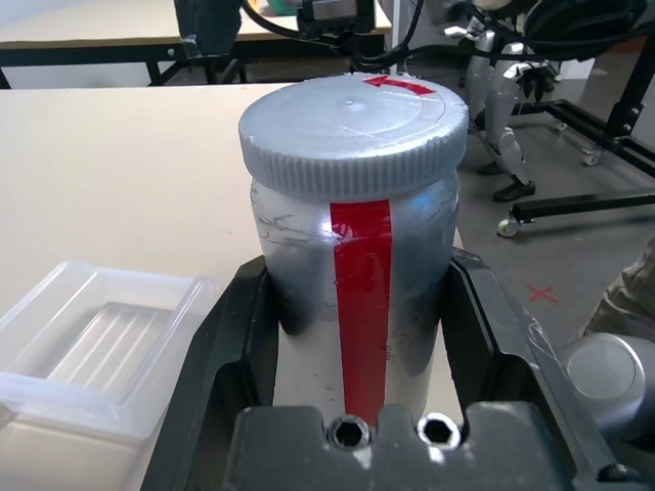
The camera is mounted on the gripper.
What's the 3D distance point (278, 254) to the box at (98, 347)?

Approximately 8.9 inches

Guess how far the round grey cap at (353, 129) is from the lens.

Approximately 3.2 inches

Is point (419, 312) more distant from the camera than 5 inches? Answer yes or no.

No

Could you tell me how far apart the bottle at (353, 236) and point (368, 305) really are?

Approximately 0.8 inches

